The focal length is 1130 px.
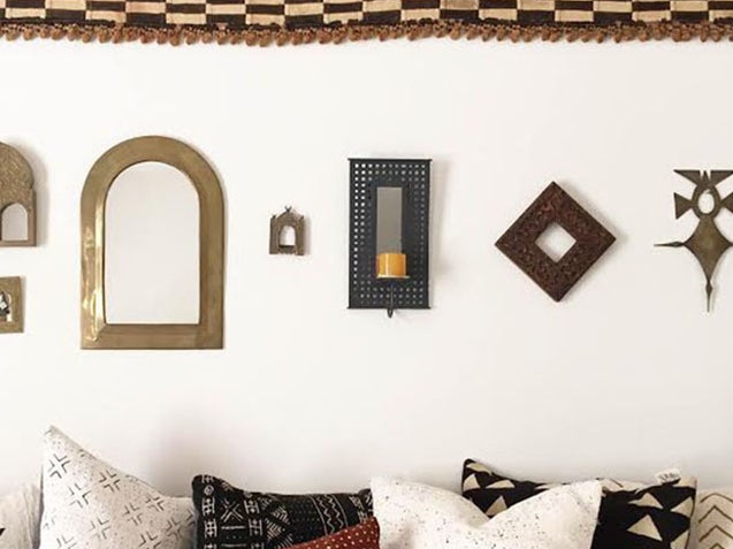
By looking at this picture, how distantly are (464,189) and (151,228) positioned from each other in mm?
737

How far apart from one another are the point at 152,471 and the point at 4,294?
0.54 metres

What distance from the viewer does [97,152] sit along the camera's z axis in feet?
8.58

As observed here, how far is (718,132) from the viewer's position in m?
2.72

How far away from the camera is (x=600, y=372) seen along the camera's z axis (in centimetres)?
269

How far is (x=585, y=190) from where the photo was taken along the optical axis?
2699mm

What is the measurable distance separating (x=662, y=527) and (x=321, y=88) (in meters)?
1.24

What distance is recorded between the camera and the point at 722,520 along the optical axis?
94.2 inches

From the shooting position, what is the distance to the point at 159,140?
2.61 m

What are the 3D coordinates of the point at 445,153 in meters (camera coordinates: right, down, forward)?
(0.18, -0.28, 2.68)

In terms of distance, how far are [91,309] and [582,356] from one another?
116 centimetres

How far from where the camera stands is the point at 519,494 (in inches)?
96.4

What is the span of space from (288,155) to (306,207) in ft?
0.42

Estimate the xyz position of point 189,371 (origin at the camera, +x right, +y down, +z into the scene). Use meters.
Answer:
(-0.41, 0.23, 2.62)

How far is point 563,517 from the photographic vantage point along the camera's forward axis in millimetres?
2166

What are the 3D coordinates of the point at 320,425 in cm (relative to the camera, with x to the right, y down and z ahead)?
(-11, 35, 264)

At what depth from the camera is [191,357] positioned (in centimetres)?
262
